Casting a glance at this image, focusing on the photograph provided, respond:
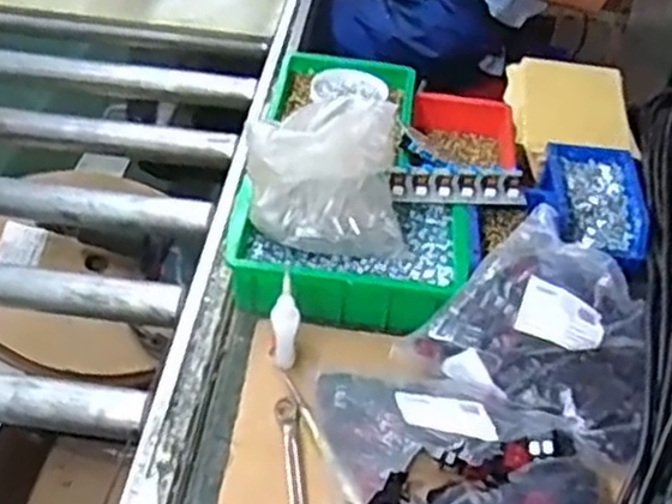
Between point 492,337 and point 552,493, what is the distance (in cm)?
16.1

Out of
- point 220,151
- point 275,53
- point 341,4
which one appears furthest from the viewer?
point 341,4

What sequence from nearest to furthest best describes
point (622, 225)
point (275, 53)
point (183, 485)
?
point (183, 485) → point (622, 225) → point (275, 53)

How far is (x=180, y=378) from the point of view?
86.2cm

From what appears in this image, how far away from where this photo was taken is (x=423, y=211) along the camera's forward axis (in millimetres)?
985

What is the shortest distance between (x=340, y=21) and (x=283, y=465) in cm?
118.6

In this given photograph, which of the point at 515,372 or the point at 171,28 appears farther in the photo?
the point at 171,28

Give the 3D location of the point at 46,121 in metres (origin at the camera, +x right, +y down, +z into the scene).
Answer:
(-0.423, -0.190, 1.226)

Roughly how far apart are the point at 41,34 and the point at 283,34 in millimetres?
408

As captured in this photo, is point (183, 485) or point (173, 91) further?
point (173, 91)

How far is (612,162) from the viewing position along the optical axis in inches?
42.71

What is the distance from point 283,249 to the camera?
3.056ft

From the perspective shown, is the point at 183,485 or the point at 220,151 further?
the point at 220,151

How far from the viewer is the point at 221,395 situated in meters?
0.82

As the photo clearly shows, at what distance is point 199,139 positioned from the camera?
1224mm

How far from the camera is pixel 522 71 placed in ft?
3.97

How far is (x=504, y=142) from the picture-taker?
1.15 meters

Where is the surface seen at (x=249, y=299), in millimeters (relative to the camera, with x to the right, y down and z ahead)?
(-93, 51, 908)

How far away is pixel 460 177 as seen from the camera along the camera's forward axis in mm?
980

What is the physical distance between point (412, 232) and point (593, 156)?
299 millimetres

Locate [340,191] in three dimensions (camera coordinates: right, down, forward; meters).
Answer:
(0.004, -0.065, 0.906)

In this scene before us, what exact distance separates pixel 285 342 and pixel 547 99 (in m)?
0.56

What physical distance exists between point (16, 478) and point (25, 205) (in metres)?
0.42
